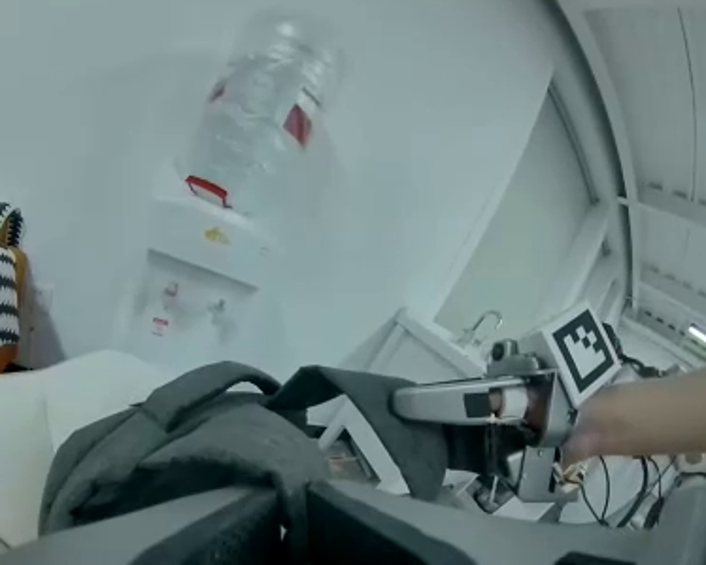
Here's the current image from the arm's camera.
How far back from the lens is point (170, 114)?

about 0.638 meters

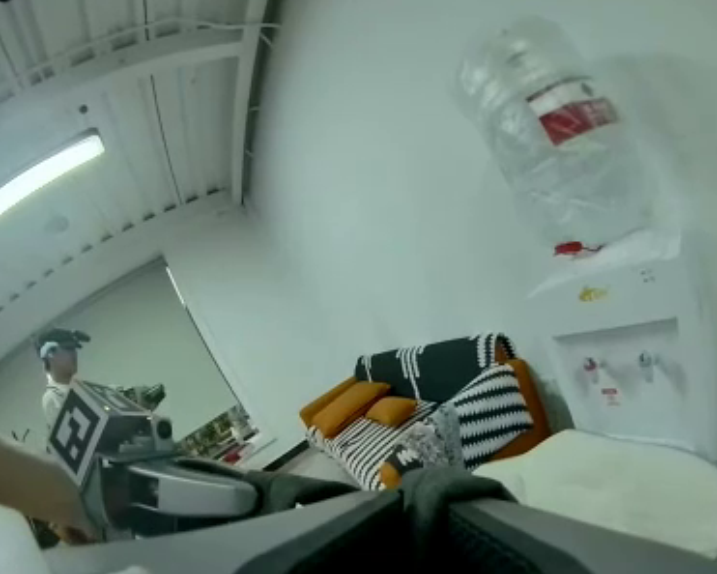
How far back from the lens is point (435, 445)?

about 0.717 meters

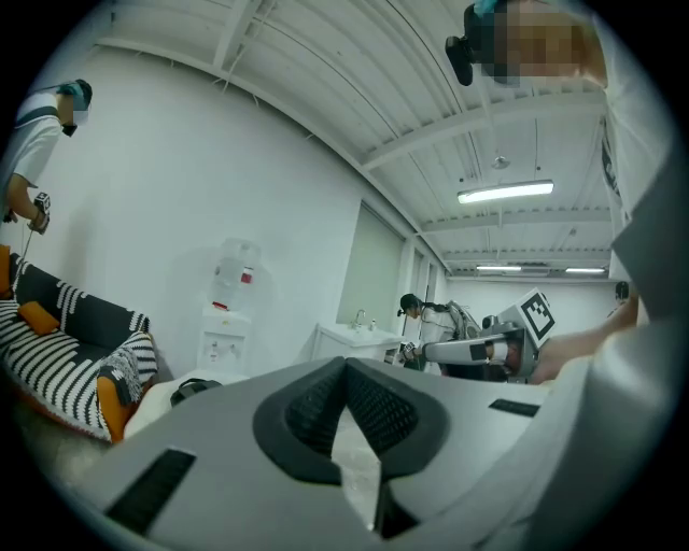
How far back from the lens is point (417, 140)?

about 1.271 meters

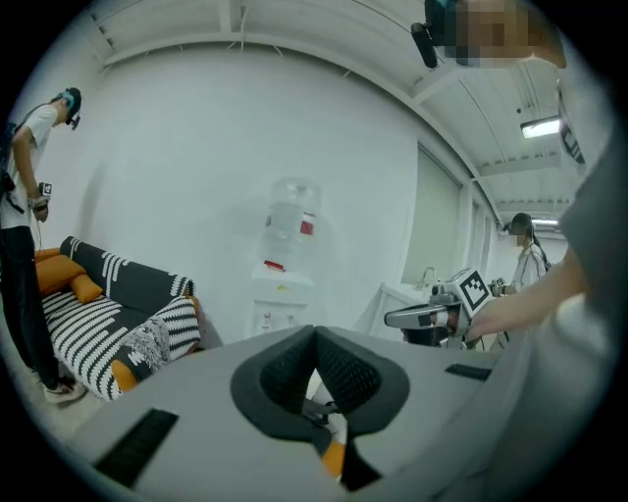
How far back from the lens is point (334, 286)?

about 1.053 meters

